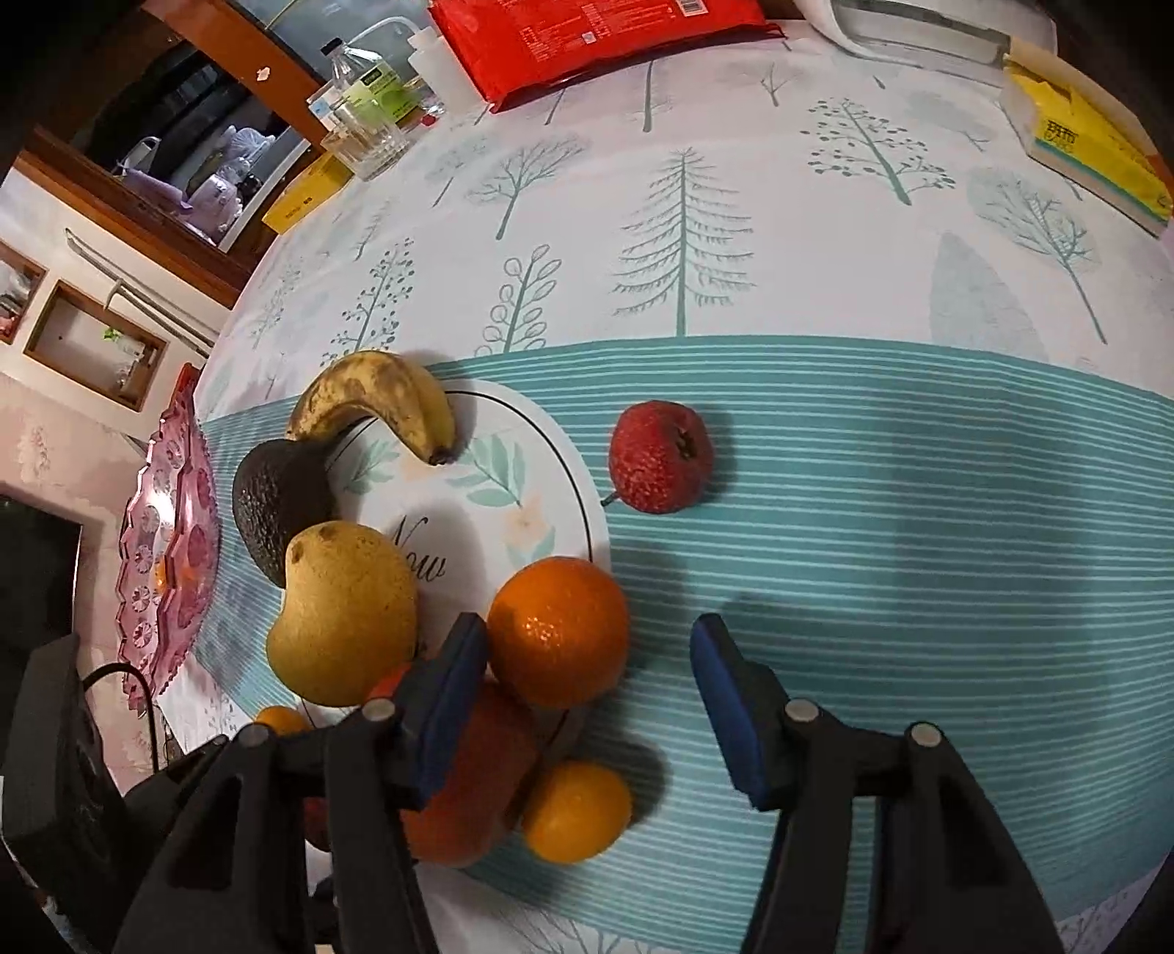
Query: Of the right or left border of the picture, which does the dark avocado sit nearer to?
Result: Left.
Query: Comparing closeness to the camera, which of these claims is accurate: the dark avocado is nearer or the small red fruit at (662, 452) is nearer?
Result: The small red fruit is nearer.
Query: Pulled directly away from the camera, would the small red fruit at (662, 452) lead the way ahead of the dark avocado?
Result: No.
Query: Looking at a see-through print of this image from the printed side, is the small red fruit at (662, 452) to the left or right of the dark avocado?
Result: Right.
